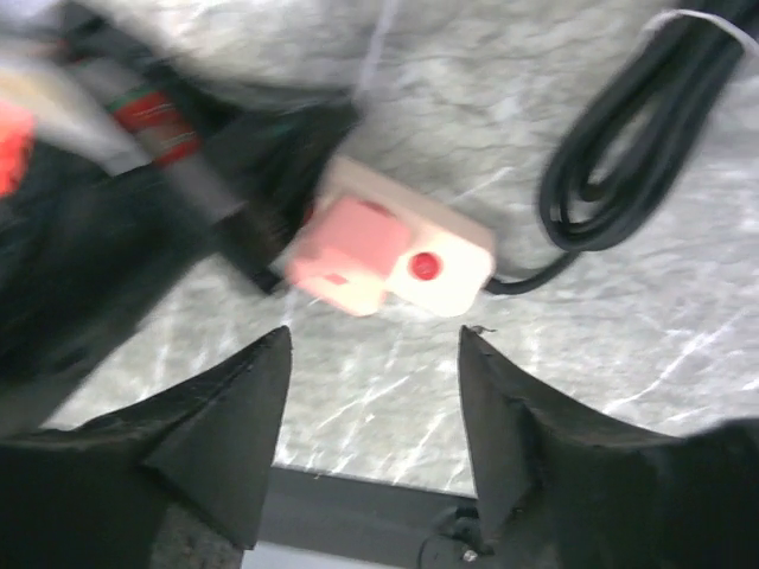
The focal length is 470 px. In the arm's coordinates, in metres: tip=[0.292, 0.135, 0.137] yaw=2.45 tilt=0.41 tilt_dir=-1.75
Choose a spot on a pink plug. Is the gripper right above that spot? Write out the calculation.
Pink plug: at (346, 250)
Where the gripper would land: (423, 218)
Error right in the picture ≈ -0.025 m
Error up in the picture ≈ 0.002 m
Picture right, in the arm's axes = (cos(yaw), sin(yaw)) = (cos(2.45), sin(2.45)) = (-0.770, 0.638)
Picture up, in the arm's axes = (-sin(yaw), cos(yaw)) = (-0.638, -0.770)
Move = error right · picture right + error up · picture up = -0.025 · (-0.770, 0.638) + 0.002 · (-0.638, -0.770) = (0.018, -0.017) m
New position = tip + move = (0.292, 0.135) + (0.018, -0.017) = (0.310, 0.118) m
Distance to move = √(0.018² + (-0.017)²) = 0.025 m
Lined up (within 0.02 m)? 0.025 ≥ 0.02, so no
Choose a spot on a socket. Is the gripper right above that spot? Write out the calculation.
Socket: at (447, 264)
Where the gripper would land: (423, 218)
Error right in the picture ≈ 0.014 m
Error up in the picture ≈ -0.023 m
Picture right, in the arm's axes = (cos(yaw), sin(yaw)) = (cos(2.45), sin(2.45)) = (-0.770, 0.638)
Picture up, in the arm's axes = (-sin(yaw), cos(yaw)) = (-0.638, -0.770)
Move = error right · picture right + error up · picture up = 0.014 · (-0.770, 0.638) + (-0.023) · (-0.638, -0.770) = (0.004, 0.027) m
New position = tip + move = (0.292, 0.135) + (0.004, 0.027) = (0.296, 0.162) m
Distance to move = √(0.004² + 0.027²) = 0.027 m
Lined up (within 0.02 m)? 0.027 ≥ 0.02, so no
